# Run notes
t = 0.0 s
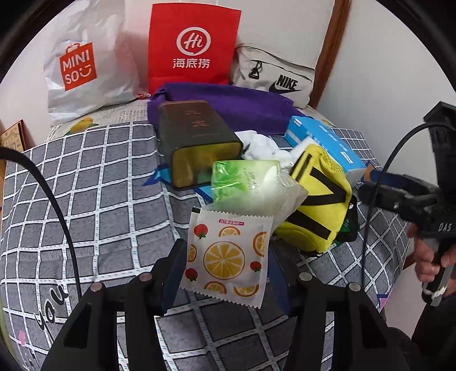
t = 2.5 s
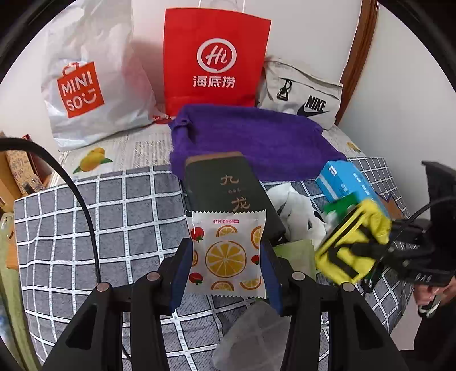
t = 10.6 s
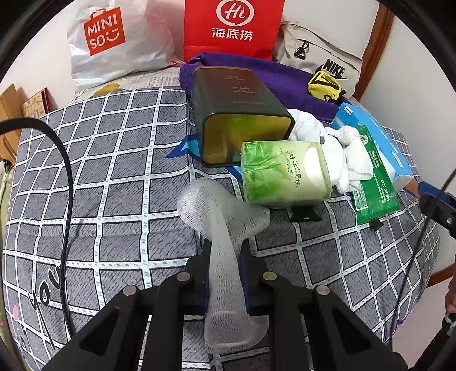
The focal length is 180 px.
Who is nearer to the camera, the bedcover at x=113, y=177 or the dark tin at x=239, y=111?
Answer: the dark tin
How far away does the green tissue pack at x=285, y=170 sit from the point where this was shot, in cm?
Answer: ~13.2 centimeters
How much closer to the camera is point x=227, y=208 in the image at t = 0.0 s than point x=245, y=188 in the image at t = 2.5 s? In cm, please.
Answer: 2.5 centimeters
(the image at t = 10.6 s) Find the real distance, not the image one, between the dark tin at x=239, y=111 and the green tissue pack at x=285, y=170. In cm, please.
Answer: ~5.8 centimeters
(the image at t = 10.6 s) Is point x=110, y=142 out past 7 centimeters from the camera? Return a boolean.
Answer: true
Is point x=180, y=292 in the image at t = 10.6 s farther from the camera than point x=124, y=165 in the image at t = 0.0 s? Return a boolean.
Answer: false
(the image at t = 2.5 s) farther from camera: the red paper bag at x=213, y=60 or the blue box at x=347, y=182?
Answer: the red paper bag
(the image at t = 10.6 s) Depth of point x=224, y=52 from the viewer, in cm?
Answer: ~31.1 centimeters
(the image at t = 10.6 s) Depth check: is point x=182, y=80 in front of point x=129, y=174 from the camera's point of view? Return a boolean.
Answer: false
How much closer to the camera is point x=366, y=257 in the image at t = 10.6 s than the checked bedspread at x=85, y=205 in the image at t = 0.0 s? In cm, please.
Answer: 2.2 centimeters
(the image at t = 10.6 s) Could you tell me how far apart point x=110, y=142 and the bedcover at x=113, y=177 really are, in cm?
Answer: ~5.8 centimeters
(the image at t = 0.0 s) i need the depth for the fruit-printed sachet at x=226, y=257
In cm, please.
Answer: ~11.7 centimeters
